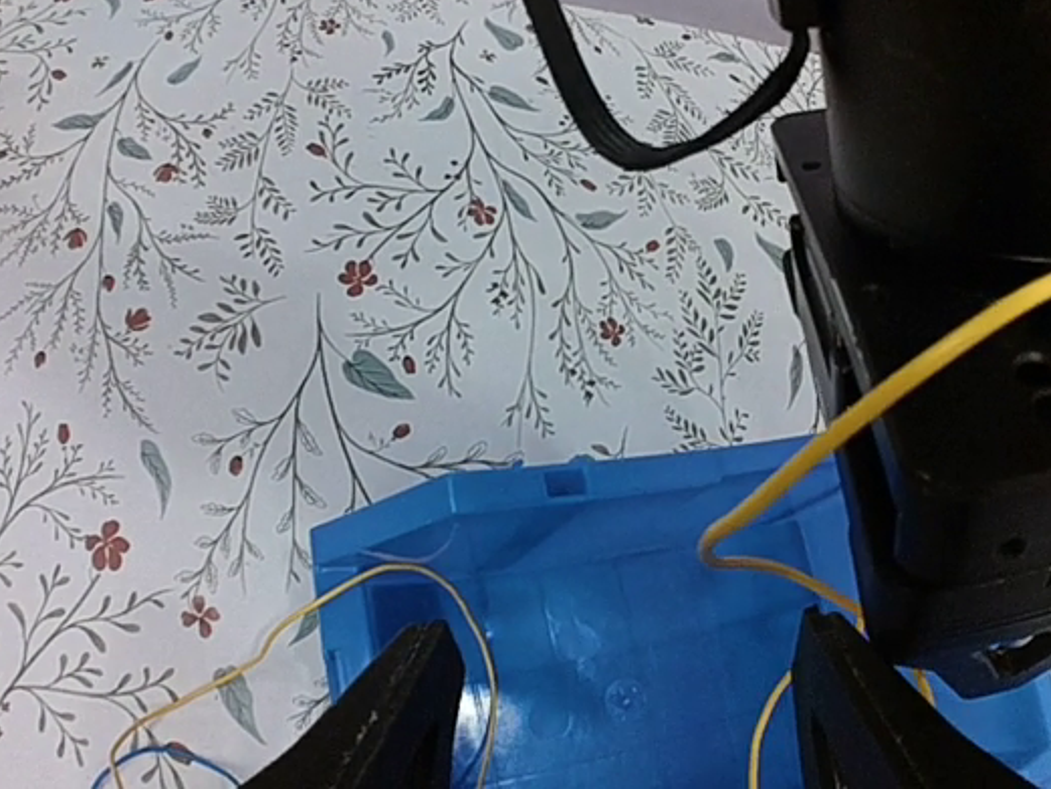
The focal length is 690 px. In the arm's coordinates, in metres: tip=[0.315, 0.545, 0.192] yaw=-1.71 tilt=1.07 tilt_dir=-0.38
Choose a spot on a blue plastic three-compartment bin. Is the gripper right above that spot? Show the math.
Blue plastic three-compartment bin: pixel (640, 656)
Going straight down, the gripper lands at: (440, 675)
Offset right in the picture ≈ 0.081 m
Offset up in the picture ≈ 0.010 m
Picture right, in the arm's axes = (cos(yaw), sin(yaw)) = (cos(-1.71), sin(-1.71)) = (-0.139, -0.990)
Picture up, in the arm's axes = (-sin(yaw), cos(yaw)) = (0.990, -0.139)
Move = offset right × picture right + offset up × picture up = 0.081 × (-0.139, -0.990) + 0.010 × (0.990, -0.139) = (-0.001, -0.082) m
New position = tip + move = (0.315, 0.545) + (-0.001, -0.082) = (0.314, 0.463) m
Length of the move = √((-0.001)² + (-0.082)²) = 0.082 m
Lined up (within 0.02 m)? 0.082 ≥ 0.02, so no
